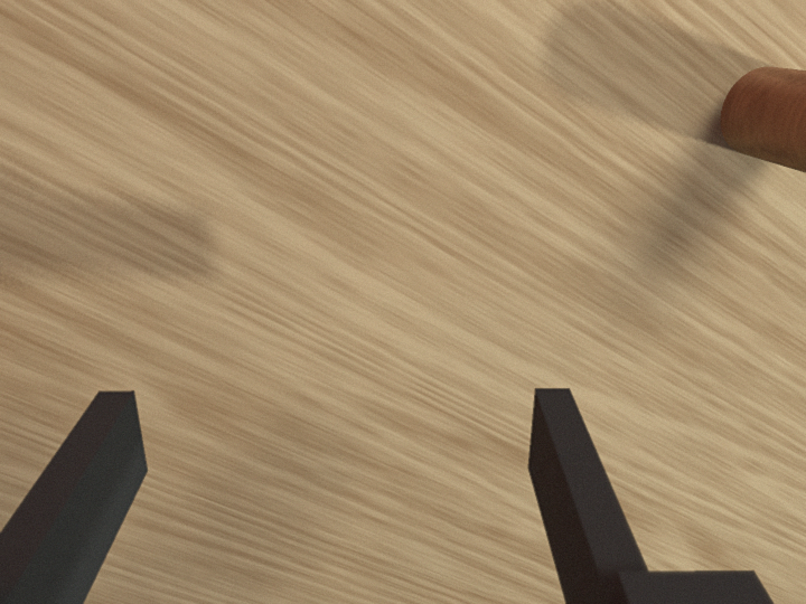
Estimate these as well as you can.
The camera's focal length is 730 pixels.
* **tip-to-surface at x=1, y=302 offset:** left by 89 mm, up by 0 mm, forward by 57 mm
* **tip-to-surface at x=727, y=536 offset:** right by 130 mm, down by 109 mm, forward by 90 mm
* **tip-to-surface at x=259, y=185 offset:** left by 24 mm, up by 27 mm, forward by 69 mm
